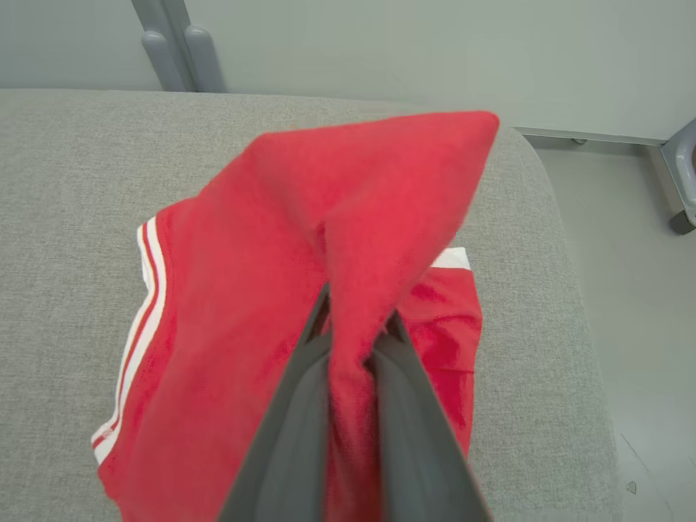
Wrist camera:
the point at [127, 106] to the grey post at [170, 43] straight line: 251 millimeters
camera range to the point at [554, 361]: 231 millimeters
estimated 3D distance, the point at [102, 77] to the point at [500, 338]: 619 millimeters
